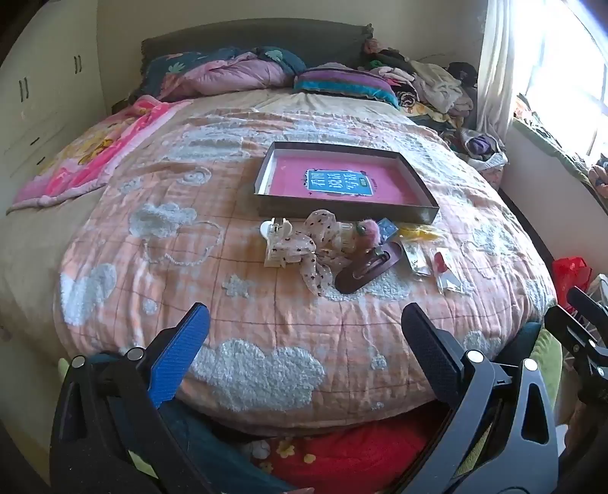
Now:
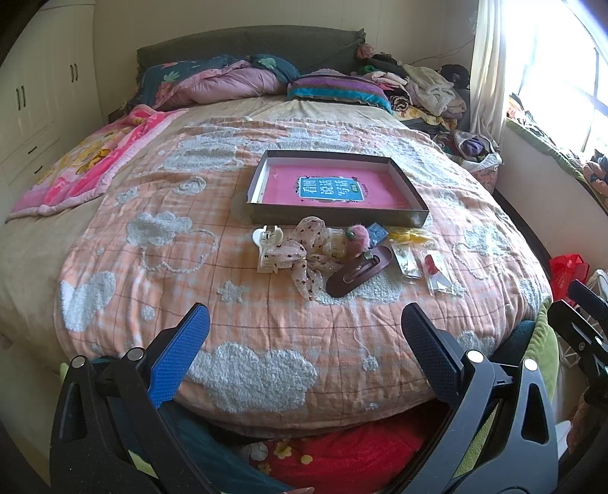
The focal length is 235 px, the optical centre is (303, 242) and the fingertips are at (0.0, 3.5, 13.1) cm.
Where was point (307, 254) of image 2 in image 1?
[317, 249]
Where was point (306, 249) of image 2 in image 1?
[315, 243]
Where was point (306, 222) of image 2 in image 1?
[316, 216]
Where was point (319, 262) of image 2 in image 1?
[328, 257]
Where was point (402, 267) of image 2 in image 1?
[413, 264]
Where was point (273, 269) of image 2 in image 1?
[280, 263]
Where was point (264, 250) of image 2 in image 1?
[272, 244]
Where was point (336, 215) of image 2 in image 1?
[345, 209]
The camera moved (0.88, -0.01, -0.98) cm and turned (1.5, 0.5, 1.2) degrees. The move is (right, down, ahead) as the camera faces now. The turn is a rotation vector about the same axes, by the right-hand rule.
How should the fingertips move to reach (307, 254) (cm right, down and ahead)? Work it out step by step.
Same point in image 1: (317, 249)
Lens distortion: small
With the camera's turn undone = (317, 249) rotated by (-1.5, -0.5, -1.2) degrees = (315, 255)
Parallax in x = 315 - 307 = 8 px, too small to triangulate
Estimated depth ≈ 30.8 cm
Right of the camera = (x - centre x) × depth / focal length = (307 - 303) × 30.8 / 235 = 0.5 cm
Down from the camera = (y - centre y) × depth / focal length = (254 - 242) × 30.8 / 235 = 1.6 cm
Offset = (right, down, depth) - fingertips = (0.5, 1.6, 30.8) - (0.0, 3.5, 13.1) = (0.5, -1.9, 17.7) cm
Between the fingers? no
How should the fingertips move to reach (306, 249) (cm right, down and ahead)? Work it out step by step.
Same point in image 1: (315, 243)
Lens distortion: small
With the camera's turn undone = (315, 243) rotated by (-1.5, -0.5, -1.2) degrees = (313, 249)
Parallax in x = 313 - 306 = 7 px, too small to triangulate
Estimated depth ≈ 30.4 cm
Right of the camera = (x - centre x) × depth / focal length = (306 - 303) × 30.4 / 235 = 0.4 cm
Down from the camera = (y - centre y) × depth / focal length = (249 - 242) × 30.4 / 235 = 0.9 cm
Offset = (right, down, depth) - fingertips = (0.4, 0.9, 30.4) - (0.0, 3.5, 13.1) = (0.4, -2.6, 17.3) cm
Between the fingers? no
